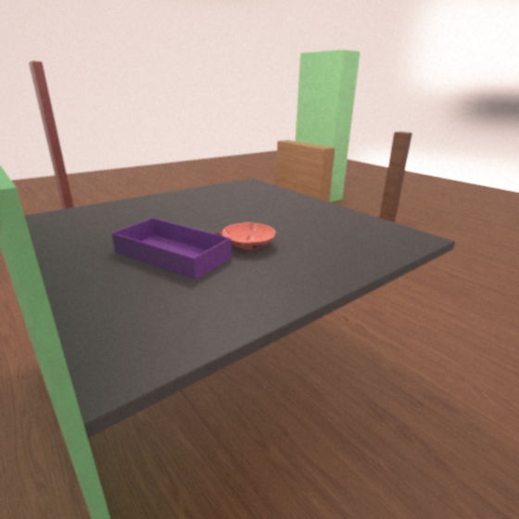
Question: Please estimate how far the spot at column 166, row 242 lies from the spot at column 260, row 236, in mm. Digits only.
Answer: 282

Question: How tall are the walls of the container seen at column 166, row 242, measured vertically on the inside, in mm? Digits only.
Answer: 55

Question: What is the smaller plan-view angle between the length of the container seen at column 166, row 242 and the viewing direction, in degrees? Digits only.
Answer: 59

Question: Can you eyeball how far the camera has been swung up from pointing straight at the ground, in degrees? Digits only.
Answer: 64

